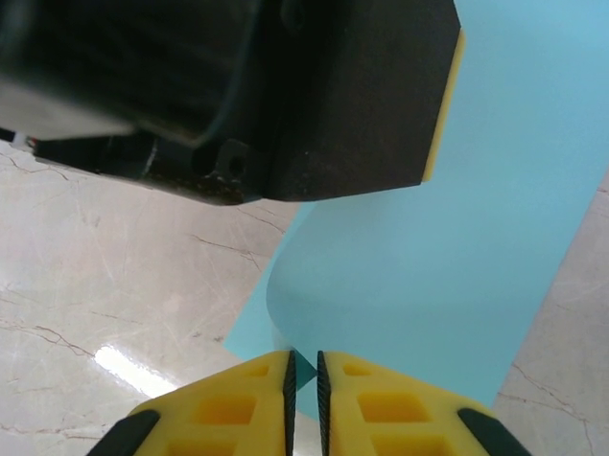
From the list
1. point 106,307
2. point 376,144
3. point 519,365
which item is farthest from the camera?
point 106,307

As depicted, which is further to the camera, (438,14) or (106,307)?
(106,307)

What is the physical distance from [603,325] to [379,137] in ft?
0.41

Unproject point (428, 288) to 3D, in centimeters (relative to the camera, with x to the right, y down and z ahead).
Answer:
(4.7, 2.3, 14.5)

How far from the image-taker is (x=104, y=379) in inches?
5.96

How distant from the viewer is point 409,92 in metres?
0.07

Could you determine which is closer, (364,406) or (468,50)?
(364,406)

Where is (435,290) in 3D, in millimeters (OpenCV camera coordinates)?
(50, 24, 144)

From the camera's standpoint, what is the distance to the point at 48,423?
0.15 meters

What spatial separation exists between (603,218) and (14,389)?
9.65 inches

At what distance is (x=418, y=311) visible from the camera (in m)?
0.14

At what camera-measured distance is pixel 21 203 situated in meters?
0.17

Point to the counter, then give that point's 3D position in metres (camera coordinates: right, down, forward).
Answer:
(94, 274), at (-0.091, 0.020, 0.161)

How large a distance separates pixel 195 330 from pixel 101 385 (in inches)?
1.76

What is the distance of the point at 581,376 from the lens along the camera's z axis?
133 millimetres

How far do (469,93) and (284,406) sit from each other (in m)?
0.15

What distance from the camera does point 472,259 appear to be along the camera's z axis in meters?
0.14

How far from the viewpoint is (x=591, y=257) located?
141mm
